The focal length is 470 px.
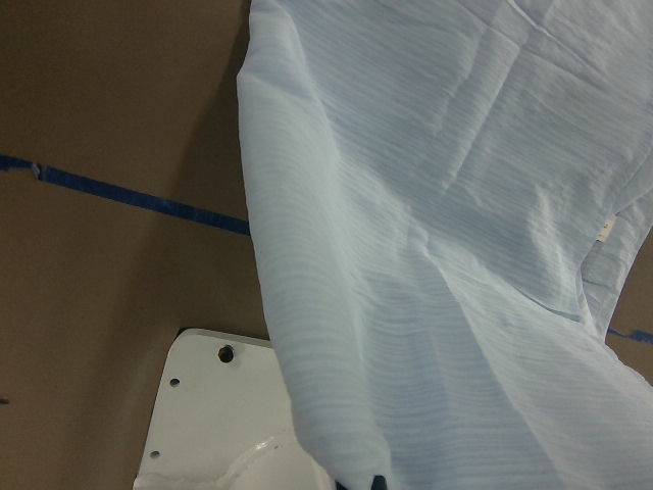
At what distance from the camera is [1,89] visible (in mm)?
292

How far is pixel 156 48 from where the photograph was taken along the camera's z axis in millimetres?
305

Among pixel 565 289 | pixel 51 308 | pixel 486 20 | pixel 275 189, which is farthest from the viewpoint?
pixel 565 289

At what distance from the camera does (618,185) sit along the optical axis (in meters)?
0.40

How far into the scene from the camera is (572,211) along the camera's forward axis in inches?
15.66

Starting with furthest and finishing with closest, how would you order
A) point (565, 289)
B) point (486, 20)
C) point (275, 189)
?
point (565, 289) → point (486, 20) → point (275, 189)

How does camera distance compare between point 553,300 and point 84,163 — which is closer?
point 84,163

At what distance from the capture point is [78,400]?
0.34 m

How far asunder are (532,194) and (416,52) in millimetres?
147

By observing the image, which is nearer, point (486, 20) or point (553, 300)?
point (486, 20)

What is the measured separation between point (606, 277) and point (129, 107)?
0.41 metres

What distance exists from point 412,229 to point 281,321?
0.20 meters

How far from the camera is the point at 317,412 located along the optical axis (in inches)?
6.36

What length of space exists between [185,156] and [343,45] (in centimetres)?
13.2

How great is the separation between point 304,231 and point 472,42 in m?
0.23

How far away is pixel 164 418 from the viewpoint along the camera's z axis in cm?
34.3

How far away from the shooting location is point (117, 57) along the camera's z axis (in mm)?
301

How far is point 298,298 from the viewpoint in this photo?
0.19 metres

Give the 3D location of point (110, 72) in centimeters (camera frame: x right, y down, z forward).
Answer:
(-13.8, -11.2, 30.3)

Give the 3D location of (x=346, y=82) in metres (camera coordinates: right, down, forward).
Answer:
(0.013, -0.115, 0.330)

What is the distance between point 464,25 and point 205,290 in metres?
0.27

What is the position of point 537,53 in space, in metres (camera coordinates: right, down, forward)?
(0.160, -0.147, 0.360)

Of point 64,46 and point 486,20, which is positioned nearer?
point 64,46
